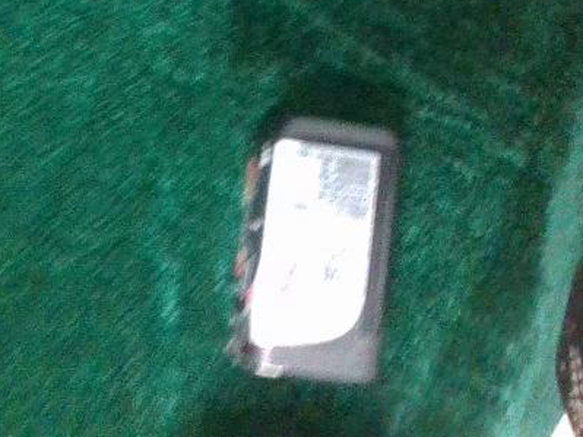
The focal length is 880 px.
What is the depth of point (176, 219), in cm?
30.7
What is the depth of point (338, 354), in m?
0.270
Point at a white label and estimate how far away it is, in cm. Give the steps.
Position in the image: (311, 278)
Endpoints: (301, 344), (330, 146)
Size in pixels = √((330 − 301)² + (344 − 146)²) = 200 px
Real size ≈ 6.1 cm
Depth = focal length × real size ÷ size in pixels = 880 × 6.1 ÷ 200 = 26.8 cm
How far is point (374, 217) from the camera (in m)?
0.273
